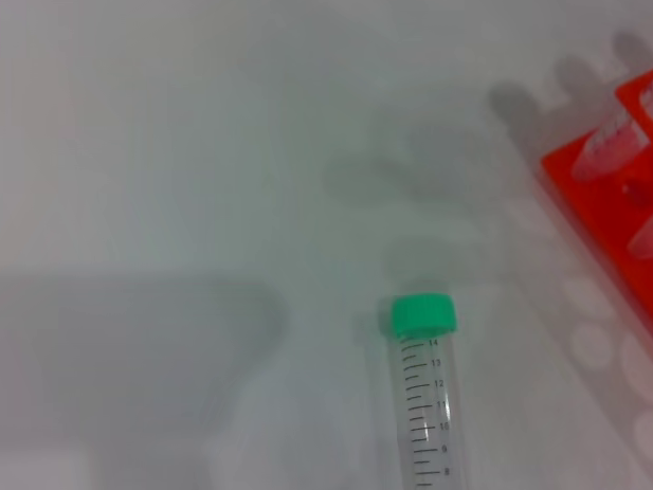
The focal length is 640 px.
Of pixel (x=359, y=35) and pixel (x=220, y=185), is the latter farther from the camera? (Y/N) N
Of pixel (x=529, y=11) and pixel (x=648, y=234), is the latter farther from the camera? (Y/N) N
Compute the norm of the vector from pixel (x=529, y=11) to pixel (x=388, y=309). About 15.7 centimetres
